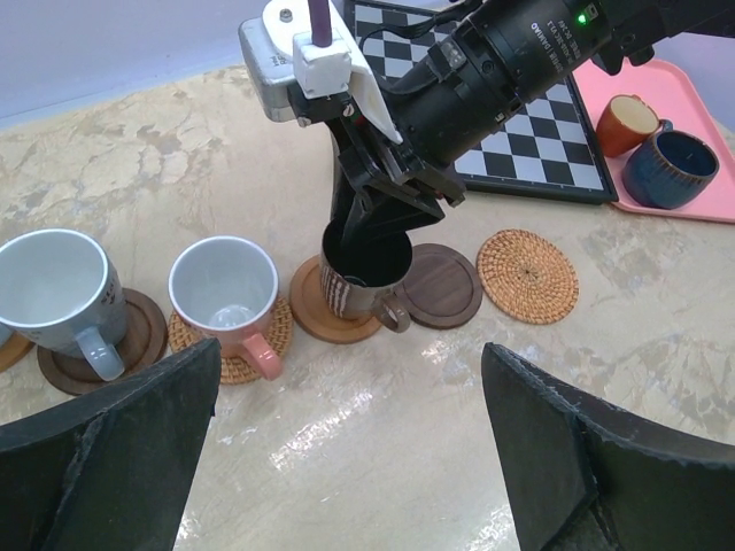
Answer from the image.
Align with the dark brown coaster at (440, 292): left or right? Answer in a sentence.
=> For alignment with the dark brown coaster at (440, 292), the direction of travel is right.
From the fingertips, how far forward (along the gripper axis) is the dark brown coaster at (440, 292)? Answer in a sentence.
=> The along-axis distance from the fingertips to the dark brown coaster at (440, 292) works out to 18.9 cm.
